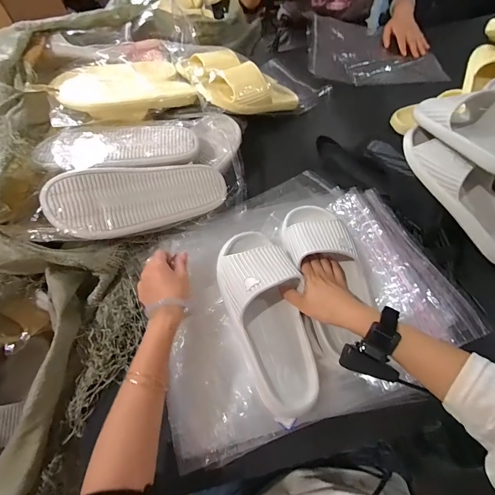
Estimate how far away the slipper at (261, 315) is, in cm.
46.6
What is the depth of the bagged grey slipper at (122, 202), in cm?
55.9
